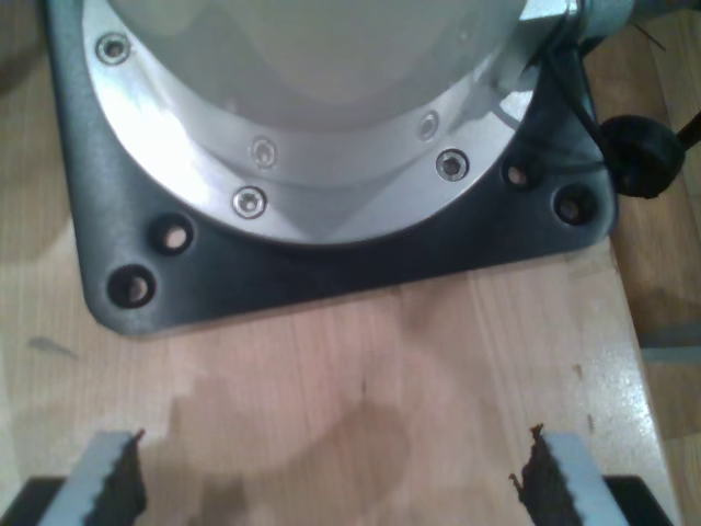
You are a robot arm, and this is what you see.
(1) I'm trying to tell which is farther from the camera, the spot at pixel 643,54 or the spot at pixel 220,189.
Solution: the spot at pixel 643,54
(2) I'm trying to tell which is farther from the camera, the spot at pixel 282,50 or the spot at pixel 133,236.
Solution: the spot at pixel 133,236
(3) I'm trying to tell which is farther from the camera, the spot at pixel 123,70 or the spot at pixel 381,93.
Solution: the spot at pixel 123,70
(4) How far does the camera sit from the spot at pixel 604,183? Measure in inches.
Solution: 7.4 inches
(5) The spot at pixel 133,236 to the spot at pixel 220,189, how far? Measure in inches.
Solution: 1.1 inches
